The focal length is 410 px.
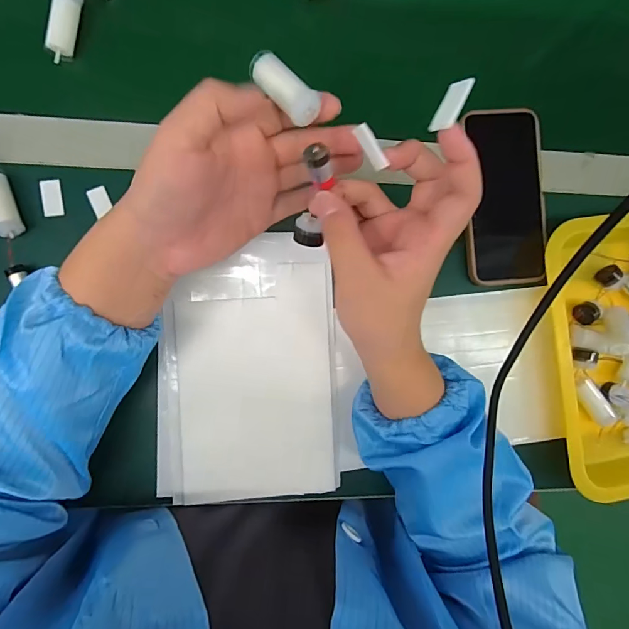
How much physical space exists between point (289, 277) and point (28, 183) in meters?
0.233

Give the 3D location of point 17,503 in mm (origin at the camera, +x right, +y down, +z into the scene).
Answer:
(-197, 125, 274)

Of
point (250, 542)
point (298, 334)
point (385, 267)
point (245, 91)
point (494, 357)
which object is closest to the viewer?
point (245, 91)

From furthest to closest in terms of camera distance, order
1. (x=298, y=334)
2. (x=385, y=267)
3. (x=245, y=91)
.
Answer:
(x=298, y=334) > (x=385, y=267) > (x=245, y=91)

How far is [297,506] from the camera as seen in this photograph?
377 millimetres

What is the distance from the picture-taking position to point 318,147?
0.818ft

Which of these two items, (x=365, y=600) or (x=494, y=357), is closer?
(x=365, y=600)

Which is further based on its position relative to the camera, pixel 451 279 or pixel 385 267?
pixel 451 279

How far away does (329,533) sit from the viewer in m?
0.339

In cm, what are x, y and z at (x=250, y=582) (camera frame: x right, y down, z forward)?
(-4.3, 18.0, 27.8)

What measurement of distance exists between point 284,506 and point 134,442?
14.5cm

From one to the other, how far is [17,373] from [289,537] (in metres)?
0.229

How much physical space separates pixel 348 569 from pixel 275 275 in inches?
9.36

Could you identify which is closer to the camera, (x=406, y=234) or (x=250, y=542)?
(x=406, y=234)

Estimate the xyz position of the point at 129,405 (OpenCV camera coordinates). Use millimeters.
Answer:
(-160, 78, 358)

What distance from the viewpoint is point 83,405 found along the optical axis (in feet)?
0.912

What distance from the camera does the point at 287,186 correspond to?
0.305m

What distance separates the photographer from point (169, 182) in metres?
0.234

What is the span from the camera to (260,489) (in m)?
0.373

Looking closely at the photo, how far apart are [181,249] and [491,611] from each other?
317 mm

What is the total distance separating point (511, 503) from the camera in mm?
311

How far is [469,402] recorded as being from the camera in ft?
1.029

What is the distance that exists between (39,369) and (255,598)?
0.196 m
